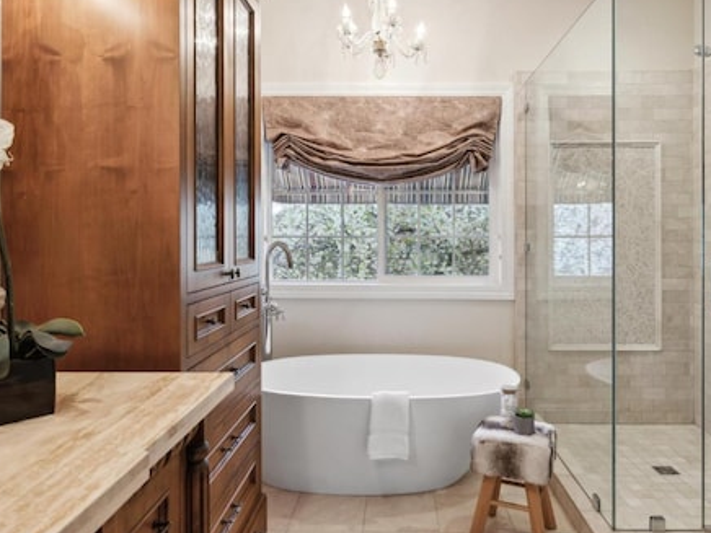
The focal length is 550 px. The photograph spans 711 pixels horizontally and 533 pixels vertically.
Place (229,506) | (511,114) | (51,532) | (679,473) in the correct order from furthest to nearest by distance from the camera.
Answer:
(511,114)
(679,473)
(229,506)
(51,532)

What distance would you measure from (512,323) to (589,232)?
3.34ft

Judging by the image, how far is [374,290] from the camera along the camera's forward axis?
3.39 m

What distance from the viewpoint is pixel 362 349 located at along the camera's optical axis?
3400 mm

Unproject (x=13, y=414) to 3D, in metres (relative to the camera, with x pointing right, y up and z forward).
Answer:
(-0.59, -0.26, 1.00)

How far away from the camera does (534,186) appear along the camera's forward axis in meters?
3.15

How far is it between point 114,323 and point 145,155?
425 millimetres

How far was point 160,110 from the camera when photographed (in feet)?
4.48

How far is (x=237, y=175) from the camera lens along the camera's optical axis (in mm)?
1850

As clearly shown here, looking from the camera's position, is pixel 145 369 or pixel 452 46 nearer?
pixel 145 369

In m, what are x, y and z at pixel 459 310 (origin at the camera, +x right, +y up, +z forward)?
(0.64, -0.27, 3.35)

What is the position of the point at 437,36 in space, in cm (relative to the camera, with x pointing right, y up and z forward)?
(51, 141, 328)

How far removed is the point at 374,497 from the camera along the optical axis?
2.50 metres

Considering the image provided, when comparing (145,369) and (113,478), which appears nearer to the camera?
(113,478)

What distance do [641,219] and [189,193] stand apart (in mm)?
1940

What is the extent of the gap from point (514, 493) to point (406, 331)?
44.5 inches

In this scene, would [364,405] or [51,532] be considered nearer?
[51,532]

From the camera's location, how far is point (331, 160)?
3308mm

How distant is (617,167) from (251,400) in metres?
1.73

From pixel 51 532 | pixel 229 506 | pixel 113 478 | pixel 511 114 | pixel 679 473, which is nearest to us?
pixel 51 532

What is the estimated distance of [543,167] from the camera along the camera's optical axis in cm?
297

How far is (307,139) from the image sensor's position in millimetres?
3315

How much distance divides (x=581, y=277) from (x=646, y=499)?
38.0 inches
